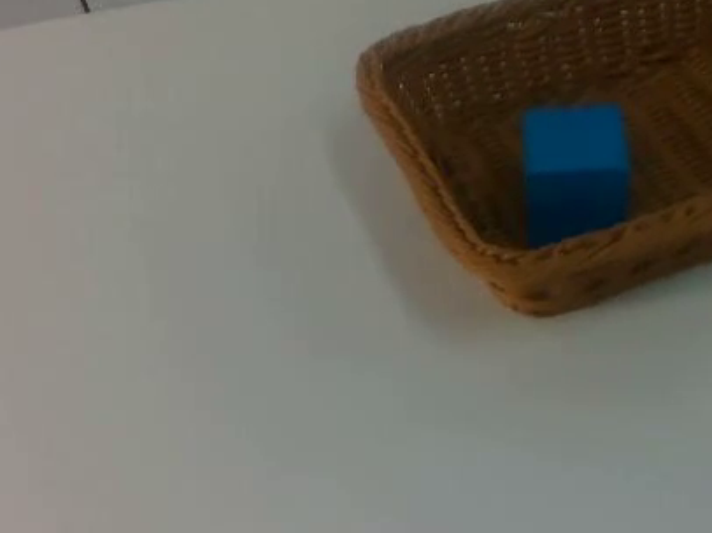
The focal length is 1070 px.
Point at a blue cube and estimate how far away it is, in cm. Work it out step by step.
Position in the image: (577, 149)
Edges: (525, 177), (629, 172)
Span in the image = sqrt((629 - 525)**2 + (177 - 172)**2) = 104 px
Actual span ~ 4.8 cm
Depth = focal length * actual span / span in the image = 1070 * 4.8 / 104 = 49.4 cm
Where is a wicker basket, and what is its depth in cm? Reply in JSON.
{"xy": [674, 35], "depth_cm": 62.5}
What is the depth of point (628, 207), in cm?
55.7
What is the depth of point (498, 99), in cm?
60.2
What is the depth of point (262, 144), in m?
0.617
